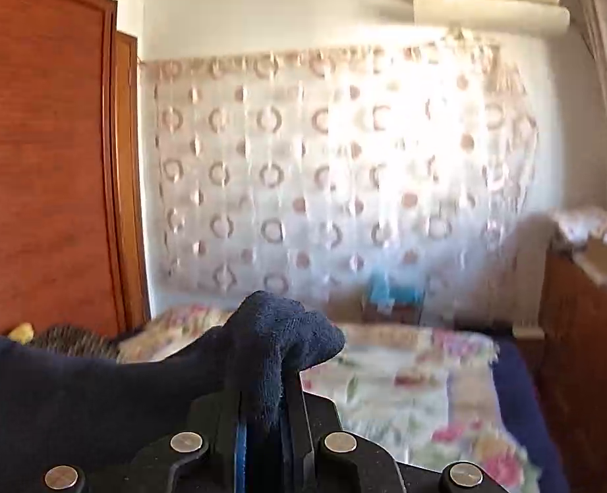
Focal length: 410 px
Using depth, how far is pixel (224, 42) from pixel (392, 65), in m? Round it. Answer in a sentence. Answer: The distance is about 1.0 meters.
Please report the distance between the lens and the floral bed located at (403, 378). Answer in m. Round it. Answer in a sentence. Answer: It's roughly 1.4 meters from the lens.
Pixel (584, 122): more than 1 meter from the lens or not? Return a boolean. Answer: true
